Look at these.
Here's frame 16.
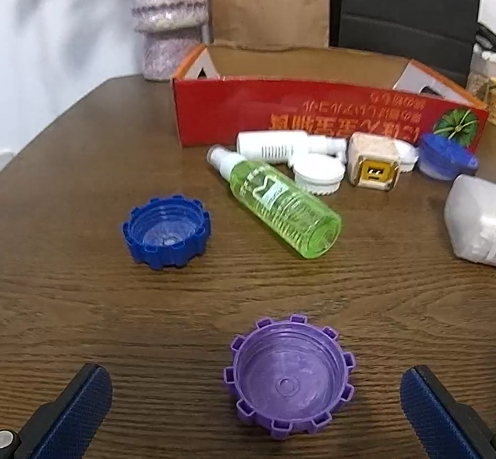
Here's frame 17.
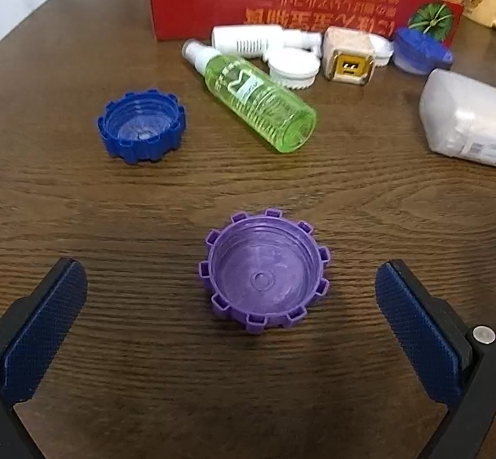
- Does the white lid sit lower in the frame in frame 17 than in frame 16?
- No.
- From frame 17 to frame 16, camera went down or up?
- Up.
